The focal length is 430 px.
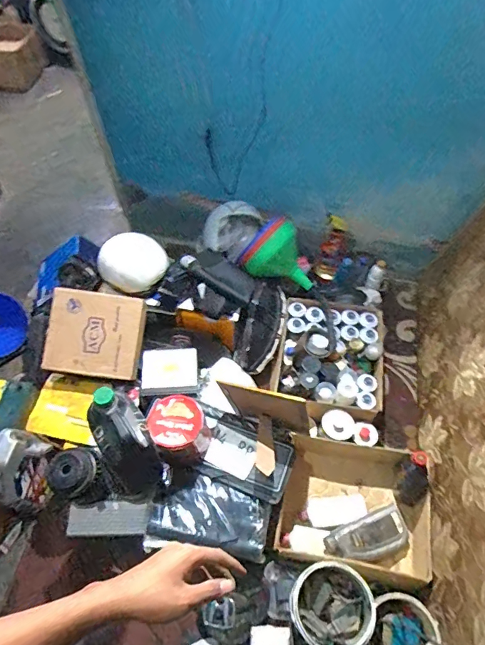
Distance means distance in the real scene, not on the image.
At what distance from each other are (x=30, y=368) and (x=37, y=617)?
122.0cm

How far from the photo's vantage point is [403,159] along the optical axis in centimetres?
145.9

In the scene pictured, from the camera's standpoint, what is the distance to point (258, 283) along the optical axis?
157.1 centimetres

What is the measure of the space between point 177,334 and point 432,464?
892 millimetres

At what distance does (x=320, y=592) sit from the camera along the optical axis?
1.035 metres

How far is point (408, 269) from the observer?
1654 mm

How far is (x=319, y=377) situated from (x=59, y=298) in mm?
904

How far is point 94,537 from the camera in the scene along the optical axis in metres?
1.346

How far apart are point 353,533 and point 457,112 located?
4.209 ft

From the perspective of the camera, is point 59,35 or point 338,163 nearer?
point 338,163

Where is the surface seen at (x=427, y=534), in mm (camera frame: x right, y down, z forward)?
(514, 590, 1189)

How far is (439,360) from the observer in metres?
1.352

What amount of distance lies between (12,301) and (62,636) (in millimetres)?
1469

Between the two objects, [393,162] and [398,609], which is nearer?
[398,609]

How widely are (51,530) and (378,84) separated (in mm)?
1677

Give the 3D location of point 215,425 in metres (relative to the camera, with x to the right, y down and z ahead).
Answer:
(-0.082, 0.315, 1.302)

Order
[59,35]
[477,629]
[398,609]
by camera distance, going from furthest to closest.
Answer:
[59,35], [398,609], [477,629]

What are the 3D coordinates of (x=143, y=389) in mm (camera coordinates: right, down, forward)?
(-316, 216, 1373)

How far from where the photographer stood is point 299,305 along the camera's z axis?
159.6 centimetres

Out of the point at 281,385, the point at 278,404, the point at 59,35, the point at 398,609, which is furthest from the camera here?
the point at 59,35

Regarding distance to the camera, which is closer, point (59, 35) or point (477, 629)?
point (477, 629)

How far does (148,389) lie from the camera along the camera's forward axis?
137.2 cm

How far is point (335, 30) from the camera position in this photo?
1.174m
